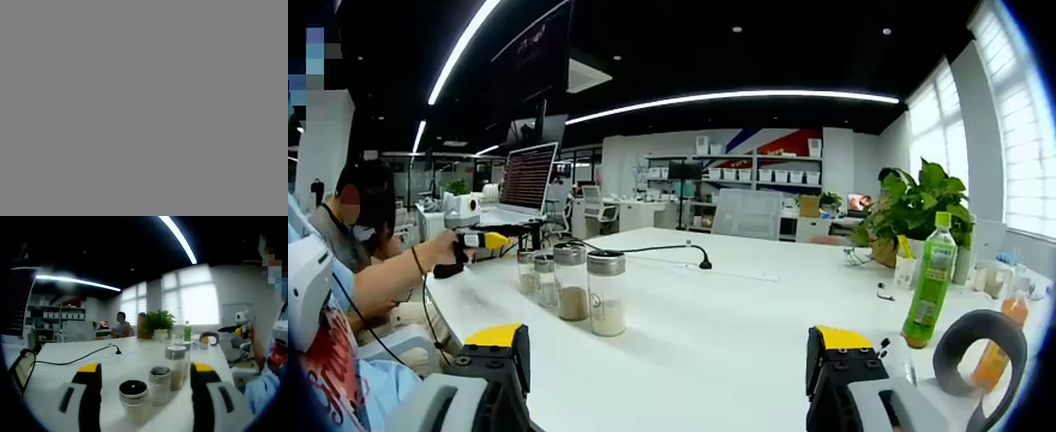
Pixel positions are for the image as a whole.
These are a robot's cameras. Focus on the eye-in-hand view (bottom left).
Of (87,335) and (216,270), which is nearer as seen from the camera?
(87,335)

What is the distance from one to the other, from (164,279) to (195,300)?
1292mm

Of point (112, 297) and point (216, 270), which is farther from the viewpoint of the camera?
point (112, 297)

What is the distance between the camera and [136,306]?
381.7cm

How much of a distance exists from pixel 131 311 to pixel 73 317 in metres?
3.114

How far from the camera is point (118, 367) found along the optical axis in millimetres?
362

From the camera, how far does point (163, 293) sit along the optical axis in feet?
9.786

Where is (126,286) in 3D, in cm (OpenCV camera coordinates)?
(-95.9, -171.8, 419.2)

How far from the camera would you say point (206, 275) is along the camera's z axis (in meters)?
2.031

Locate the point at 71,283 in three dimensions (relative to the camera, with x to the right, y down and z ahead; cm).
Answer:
(-360.8, -188.1, 314.4)

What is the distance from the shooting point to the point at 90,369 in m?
0.081

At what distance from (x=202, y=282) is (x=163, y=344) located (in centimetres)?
232.6

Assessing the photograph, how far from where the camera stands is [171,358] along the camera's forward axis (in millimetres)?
210

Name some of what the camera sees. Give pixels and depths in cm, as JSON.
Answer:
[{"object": "white desk", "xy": [134, 355], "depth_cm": 54.6}]

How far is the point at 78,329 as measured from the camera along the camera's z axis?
114.9cm

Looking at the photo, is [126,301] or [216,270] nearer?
[216,270]

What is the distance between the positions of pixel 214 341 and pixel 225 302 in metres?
1.756

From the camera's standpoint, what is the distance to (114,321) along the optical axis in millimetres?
4832
